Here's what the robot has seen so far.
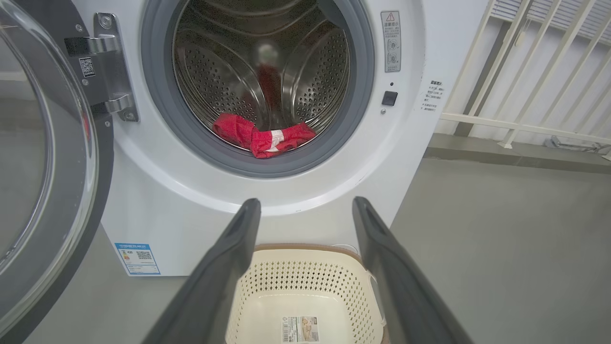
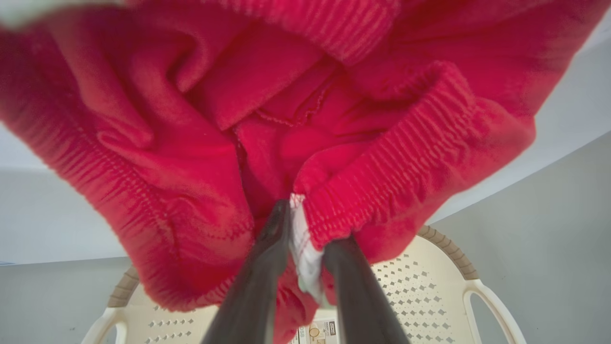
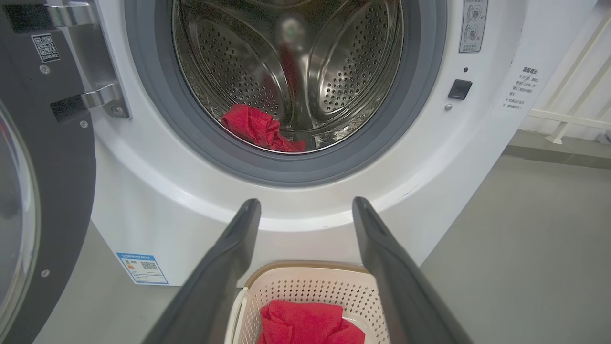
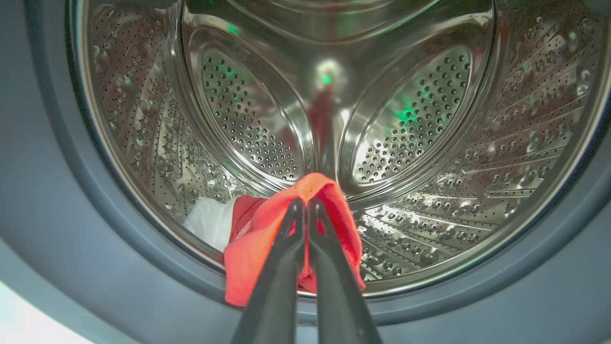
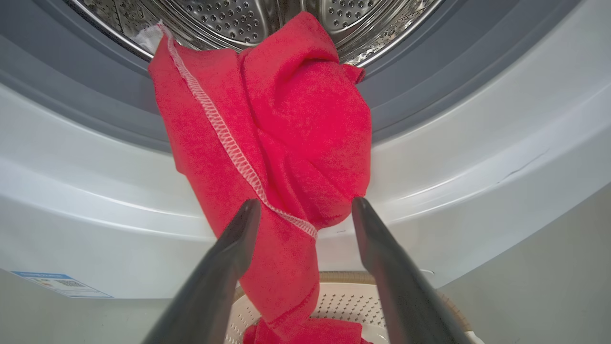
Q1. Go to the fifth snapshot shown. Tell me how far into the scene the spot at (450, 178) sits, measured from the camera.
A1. about 16.6cm

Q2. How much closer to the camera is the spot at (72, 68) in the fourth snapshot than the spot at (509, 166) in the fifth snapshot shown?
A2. 2.7cm

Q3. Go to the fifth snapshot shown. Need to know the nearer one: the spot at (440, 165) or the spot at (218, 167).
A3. the spot at (218, 167)

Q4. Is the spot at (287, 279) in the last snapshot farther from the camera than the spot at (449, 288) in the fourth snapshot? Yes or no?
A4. no

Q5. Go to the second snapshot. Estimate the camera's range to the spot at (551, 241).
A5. about 42.3cm

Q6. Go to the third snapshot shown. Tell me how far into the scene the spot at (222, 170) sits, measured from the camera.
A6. about 32.3cm

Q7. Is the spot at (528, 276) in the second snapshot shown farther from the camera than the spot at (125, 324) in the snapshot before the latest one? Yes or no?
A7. yes

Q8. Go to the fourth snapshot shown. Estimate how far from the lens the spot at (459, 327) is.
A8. about 14.3cm

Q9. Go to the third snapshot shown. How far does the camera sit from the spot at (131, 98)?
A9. about 25.7cm

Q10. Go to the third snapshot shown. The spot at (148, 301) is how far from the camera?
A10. about 46.0cm

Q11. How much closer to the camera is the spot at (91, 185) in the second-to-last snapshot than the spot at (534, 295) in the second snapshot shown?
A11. 21.9cm

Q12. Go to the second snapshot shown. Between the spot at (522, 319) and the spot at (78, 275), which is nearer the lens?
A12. the spot at (78, 275)

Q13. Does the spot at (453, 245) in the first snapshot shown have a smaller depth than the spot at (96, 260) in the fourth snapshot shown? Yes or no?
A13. no

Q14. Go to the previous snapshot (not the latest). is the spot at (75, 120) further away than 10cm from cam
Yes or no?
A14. yes

